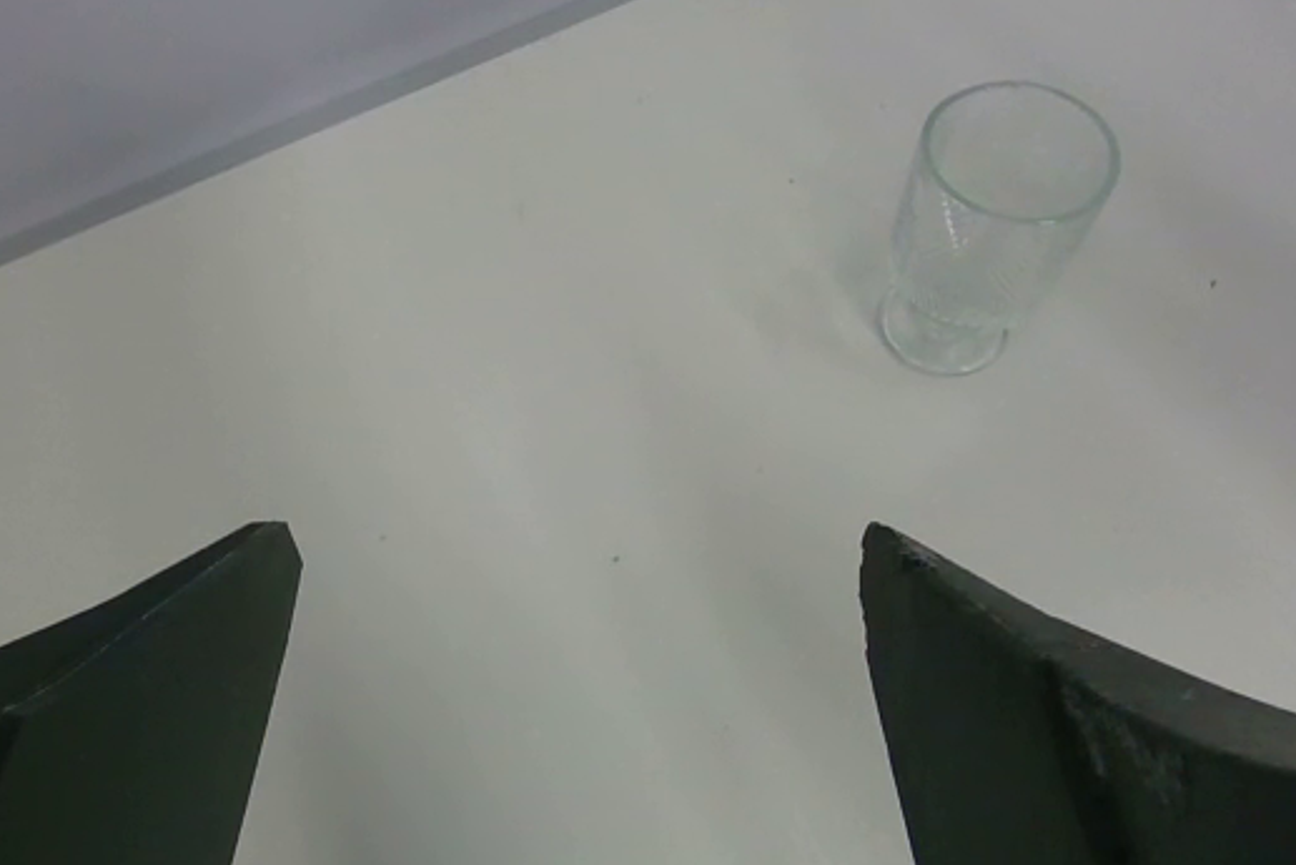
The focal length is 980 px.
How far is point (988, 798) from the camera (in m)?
0.101
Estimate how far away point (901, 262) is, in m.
0.392
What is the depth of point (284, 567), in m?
0.147
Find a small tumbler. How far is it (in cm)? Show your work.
Pixel: (1013, 171)
Endpoints: (902, 360), (1055, 92)
Apparent size = sqrt((1055 - 902)**2 + (360 - 92)**2) = 309 px
True size ~ 12.5 cm
Depth = focal length * true size / apparent size = 980 * 12.5 / 309 = 39.6 cm
